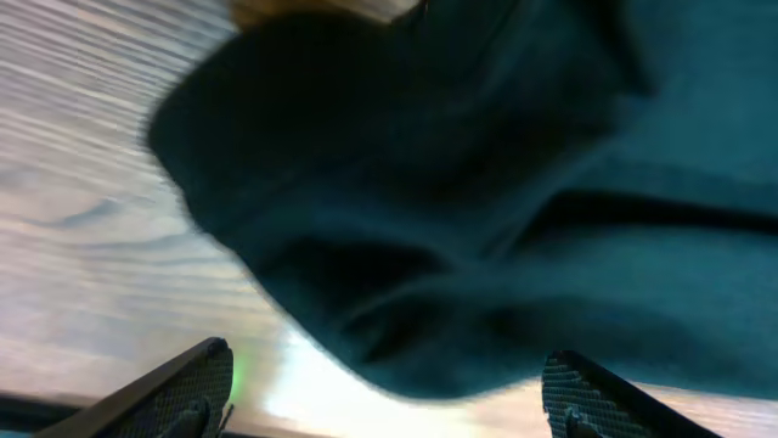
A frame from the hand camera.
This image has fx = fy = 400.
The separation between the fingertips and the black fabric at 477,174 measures 59 millimeters.
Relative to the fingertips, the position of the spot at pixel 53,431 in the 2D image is lower.
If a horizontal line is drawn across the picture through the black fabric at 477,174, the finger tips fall below it.
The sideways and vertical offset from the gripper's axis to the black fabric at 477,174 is 27 millimeters right and 32 millimeters up.
